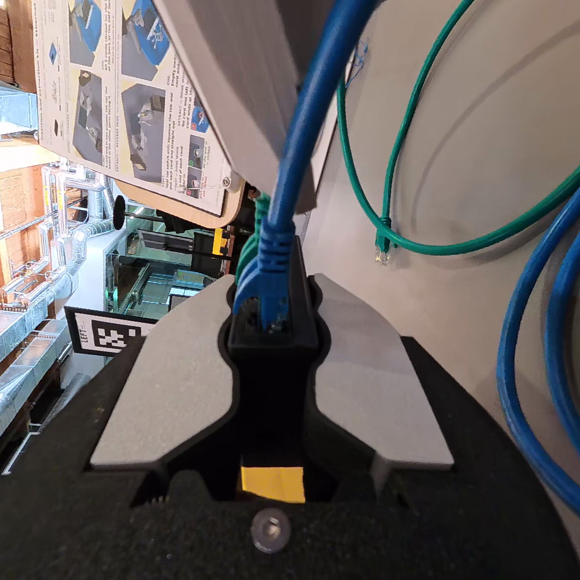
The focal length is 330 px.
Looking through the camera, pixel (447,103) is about 0.234 m away.
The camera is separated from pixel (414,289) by 0.234 m.
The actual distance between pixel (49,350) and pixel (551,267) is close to 5.533 m.
